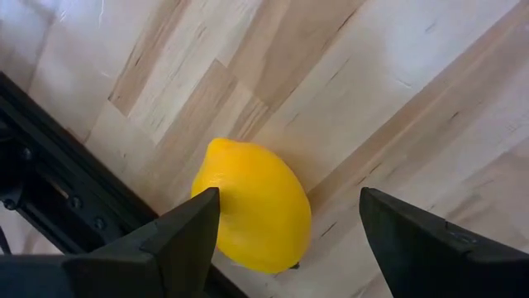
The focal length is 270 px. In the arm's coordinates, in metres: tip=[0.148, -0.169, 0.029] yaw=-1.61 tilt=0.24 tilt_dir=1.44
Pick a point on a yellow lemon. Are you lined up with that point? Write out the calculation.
Yellow lemon: pixel (263, 238)
Going straight down, the gripper lands at: (298, 177)
Offset right in the picture ≈ -0.011 m
Offset up in the picture ≈ -0.020 m
Picture right, in the arm's axes = (cos(yaw), sin(yaw)) = (cos(-1.61), sin(-1.61)) = (-0.039, -0.999)
Picture up, in the arm's axes = (-sin(yaw), cos(yaw)) = (0.999, -0.039)
Move = offset right × picture right + offset up × picture up = -0.011 × (-0.039, -0.999) + (-0.020) × (0.999, -0.039) = (-0.020, 0.012) m
New position = tip + move = (0.148, -0.169) + (-0.020, 0.012) = (0.128, -0.157) m
Length of the move = √((-0.020)² + 0.012²) = 0.023 m
Lined up (within 0.02 m)? 0.023 ≥ 0.02, so no
